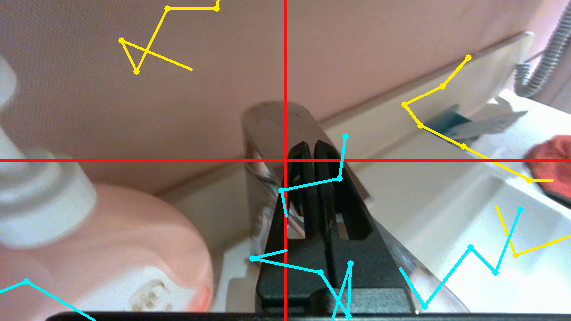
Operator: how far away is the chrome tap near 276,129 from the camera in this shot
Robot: 0.162 meters
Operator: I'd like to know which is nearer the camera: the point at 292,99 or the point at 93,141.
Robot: the point at 93,141
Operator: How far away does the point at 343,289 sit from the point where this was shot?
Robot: 0.069 meters
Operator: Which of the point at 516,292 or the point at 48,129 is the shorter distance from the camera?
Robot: the point at 48,129
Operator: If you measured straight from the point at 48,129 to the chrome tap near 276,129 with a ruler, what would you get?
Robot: 0.127 meters
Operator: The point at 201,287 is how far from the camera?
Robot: 0.225 meters
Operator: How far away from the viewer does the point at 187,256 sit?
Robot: 0.195 meters
